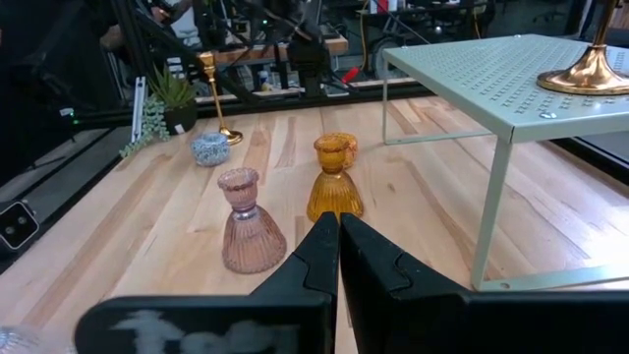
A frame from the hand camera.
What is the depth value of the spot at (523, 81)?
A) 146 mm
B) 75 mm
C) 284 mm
C
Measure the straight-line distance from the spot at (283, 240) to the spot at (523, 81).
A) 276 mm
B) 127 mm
A
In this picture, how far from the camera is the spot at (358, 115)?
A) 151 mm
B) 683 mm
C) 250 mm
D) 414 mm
B
